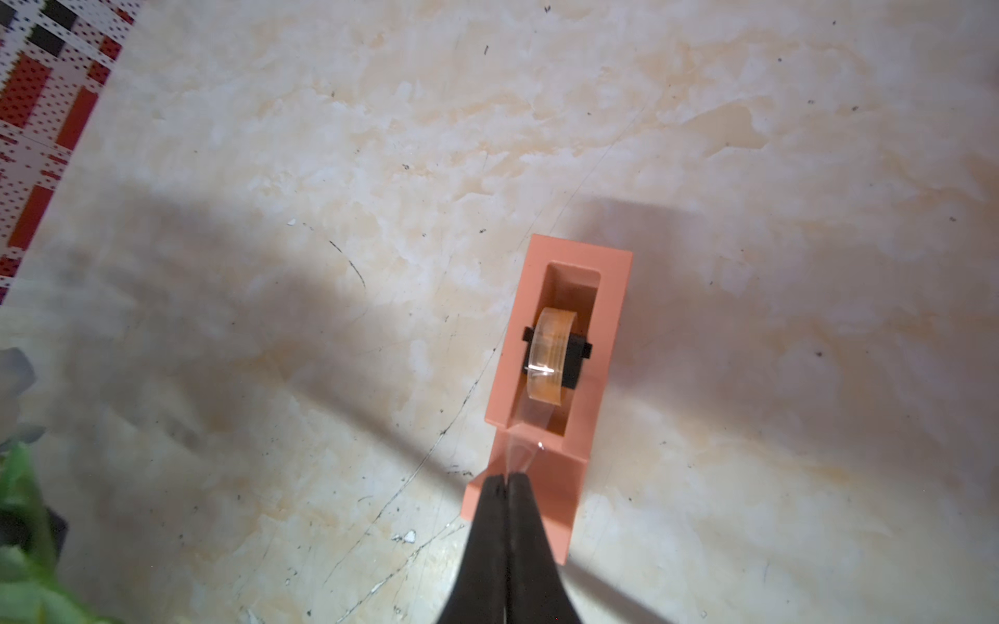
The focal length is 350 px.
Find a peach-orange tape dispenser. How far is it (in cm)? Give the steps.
Pixel: (591, 274)
Opposite edges: (493, 384), (599, 408)
Apparent size = √((599 − 493)² + (408 − 384)²) = 109 px
Actual size ≈ 4.3 cm
Depth = focal length × actual size ÷ apparent size = 350 × 4.3 ÷ 109 = 13.8 cm
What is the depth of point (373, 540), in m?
0.208
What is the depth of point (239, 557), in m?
0.230
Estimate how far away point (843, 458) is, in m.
0.156
